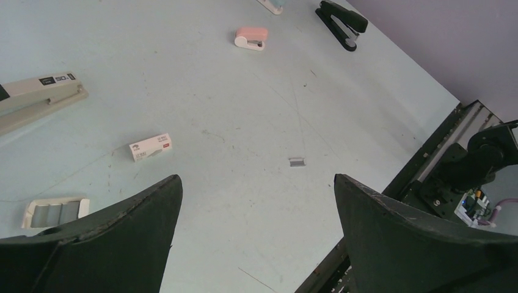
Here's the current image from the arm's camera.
the small white labelled box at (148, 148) forward offset from the gripper tips along the gripper's pointing direction	5.8 inches
gap fingertips the stapler at (33, 97)	14.2 inches
the small white labelled box left/right from fingers	Left 6.0 inches
